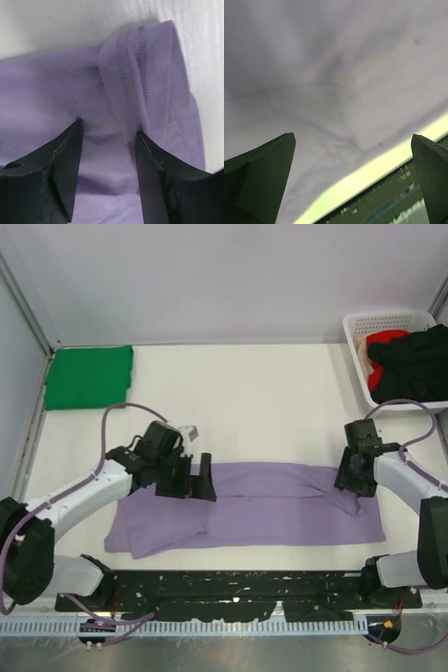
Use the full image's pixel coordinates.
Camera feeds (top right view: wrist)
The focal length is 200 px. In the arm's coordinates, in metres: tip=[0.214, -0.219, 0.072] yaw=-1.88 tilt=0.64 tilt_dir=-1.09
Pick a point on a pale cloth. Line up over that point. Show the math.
Pale cloth: pixel (321, 70)
Spot straight below the gripper: (323, 107)
Error right in the image ≈ 0.001 m
Error up in the image ≈ 0.037 m
Image right, in the arm's axes = (cos(yaw), sin(yaw)) = (cos(-1.88), sin(-1.88)) = (-0.304, -0.953)
Image up, in the arm's axes = (-sin(yaw), cos(yaw)) = (0.953, -0.304)
Move = error right * image right + error up * image up = 0.001 * (-0.304, -0.953) + 0.037 * (0.953, -0.304) = (0.035, -0.012) m
Target = tip + move = (0.214, -0.219) + (0.035, -0.012) = (0.249, -0.231) m
Length of the move = sqrt(0.035^2 + (-0.012)^2) = 0.037 m
Already lined up (within 0.02 m)? 0.037 >= 0.02, so no
